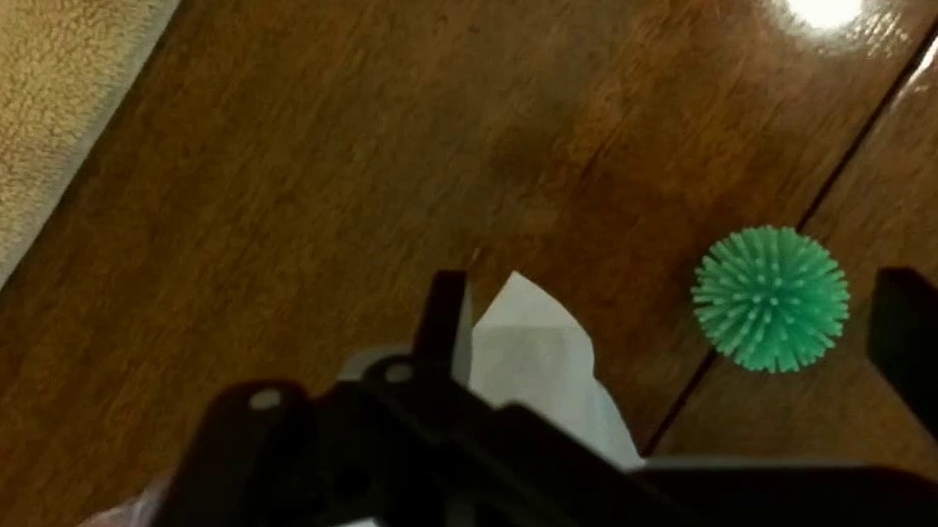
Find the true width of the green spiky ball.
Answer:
About 3.7 centimeters
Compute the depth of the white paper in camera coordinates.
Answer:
About 21.8 centimeters
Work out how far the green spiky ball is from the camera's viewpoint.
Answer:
About 18.3 centimeters
